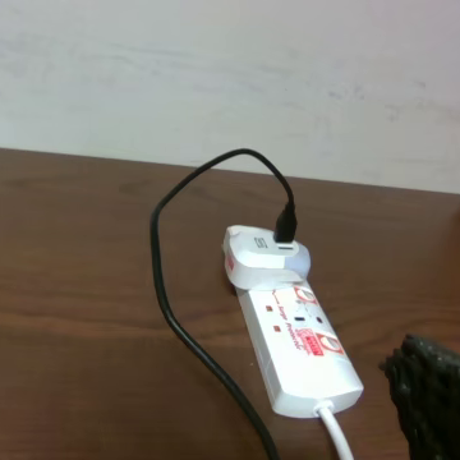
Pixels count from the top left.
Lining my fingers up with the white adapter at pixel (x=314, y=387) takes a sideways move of 0.09 metres to the right.
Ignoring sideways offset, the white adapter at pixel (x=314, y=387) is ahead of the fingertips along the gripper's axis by 0.13 metres.
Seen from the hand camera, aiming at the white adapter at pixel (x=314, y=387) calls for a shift down.
